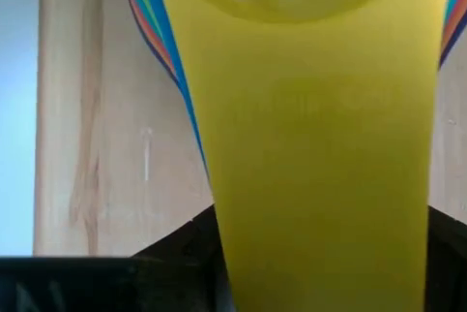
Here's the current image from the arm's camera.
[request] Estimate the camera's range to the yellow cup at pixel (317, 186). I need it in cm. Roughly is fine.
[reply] Around 6 centimeters.
